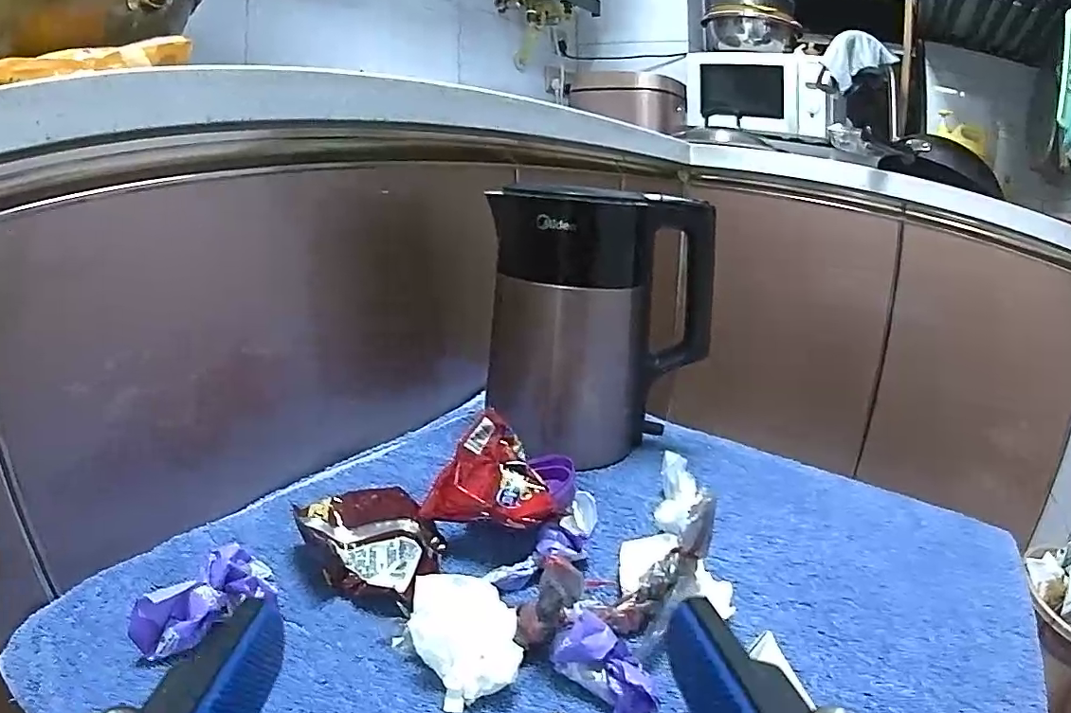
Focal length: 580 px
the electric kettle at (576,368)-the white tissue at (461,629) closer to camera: the white tissue
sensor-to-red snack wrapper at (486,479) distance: 0.386 meters
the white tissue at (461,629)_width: 0.053 meters
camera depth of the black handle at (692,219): 0.446 meters
